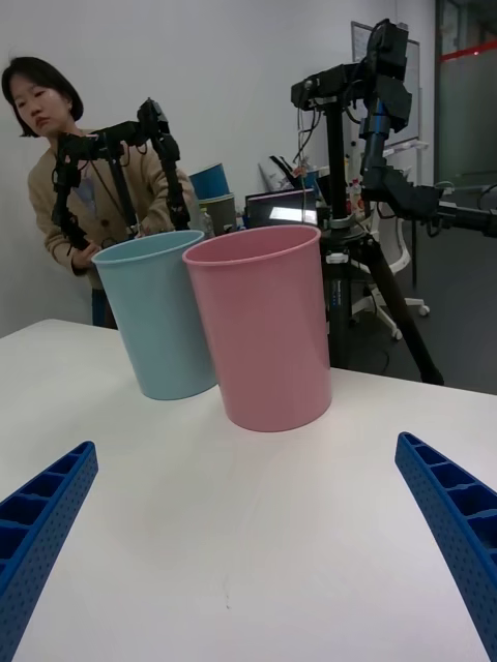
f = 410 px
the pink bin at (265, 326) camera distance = 43.4 cm.
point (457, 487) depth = 11.5 cm.
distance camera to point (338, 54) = 319.1 cm.
